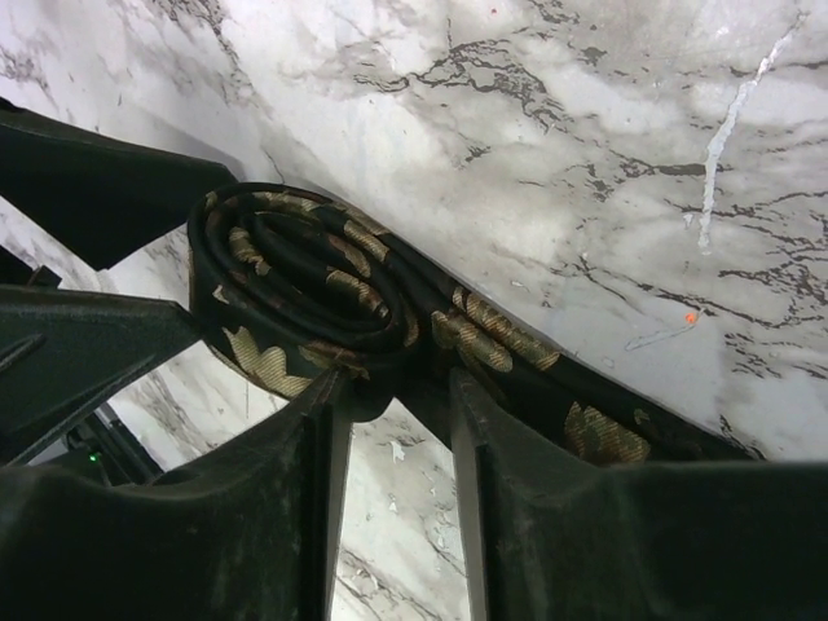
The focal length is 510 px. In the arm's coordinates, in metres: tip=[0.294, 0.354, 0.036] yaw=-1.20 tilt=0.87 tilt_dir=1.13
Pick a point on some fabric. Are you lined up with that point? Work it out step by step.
Fabric: at (303, 287)
Going straight down, the gripper lands at: (398, 380)
Gap right in the image ≈ -0.028 m
Gap up in the image ≈ 0.026 m
Image right, in the arm's axes = (cos(yaw), sin(yaw)) = (cos(-1.20), sin(-1.20)) = (0.362, -0.932)
Image up, in the arm's axes = (-sin(yaw), cos(yaw)) = (0.932, 0.362)
Move = gap right × image right + gap up × image up = -0.028 × (0.362, -0.932) + 0.026 × (0.932, 0.362) = (0.014, 0.036) m
Target = tip + move = (0.294, 0.354) + (0.014, 0.036) = (0.308, 0.390) m
Length of the move = √(0.014² + 0.036²) = 0.039 m
Lined up (within 0.02 m)? 0.039 ≥ 0.02, so no
